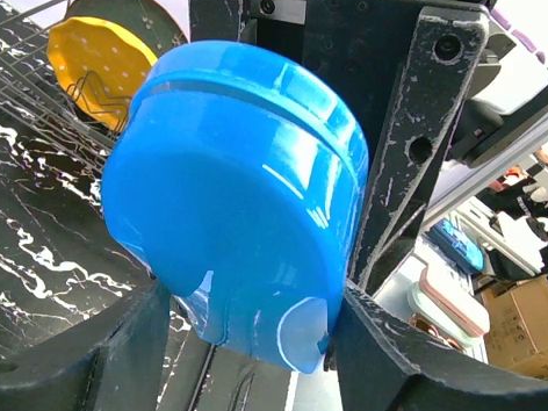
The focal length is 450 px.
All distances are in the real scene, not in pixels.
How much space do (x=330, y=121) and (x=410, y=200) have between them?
68mm

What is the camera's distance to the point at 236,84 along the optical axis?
0.10 m

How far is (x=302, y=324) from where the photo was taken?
12.1 cm

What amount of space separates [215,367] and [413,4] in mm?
510

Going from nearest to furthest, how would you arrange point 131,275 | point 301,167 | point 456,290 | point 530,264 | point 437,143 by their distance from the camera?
point 301,167
point 437,143
point 131,275
point 456,290
point 530,264

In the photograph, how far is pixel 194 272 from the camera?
0.12 metres

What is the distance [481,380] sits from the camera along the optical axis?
68 mm

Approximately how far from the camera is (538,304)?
2568 mm

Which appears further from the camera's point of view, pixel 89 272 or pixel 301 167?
pixel 89 272

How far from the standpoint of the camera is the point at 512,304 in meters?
2.70

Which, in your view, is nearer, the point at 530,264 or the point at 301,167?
the point at 301,167

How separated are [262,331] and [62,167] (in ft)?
1.93

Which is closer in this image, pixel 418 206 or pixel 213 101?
pixel 213 101

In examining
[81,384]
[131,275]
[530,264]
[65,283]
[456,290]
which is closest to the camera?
[81,384]

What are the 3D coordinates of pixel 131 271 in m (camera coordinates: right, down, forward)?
(-0.188, 0.087, 0.586)

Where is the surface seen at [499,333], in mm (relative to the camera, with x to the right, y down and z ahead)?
(1339, 762, 2688)

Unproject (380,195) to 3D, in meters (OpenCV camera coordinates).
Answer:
(0.037, -0.003, 0.159)

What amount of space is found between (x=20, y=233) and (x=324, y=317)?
51.2cm

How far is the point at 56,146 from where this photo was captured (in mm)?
640

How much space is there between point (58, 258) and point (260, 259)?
0.50 metres

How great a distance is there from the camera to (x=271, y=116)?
105 millimetres

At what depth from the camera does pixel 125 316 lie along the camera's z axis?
0.336 feet

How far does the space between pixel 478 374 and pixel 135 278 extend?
0.56m
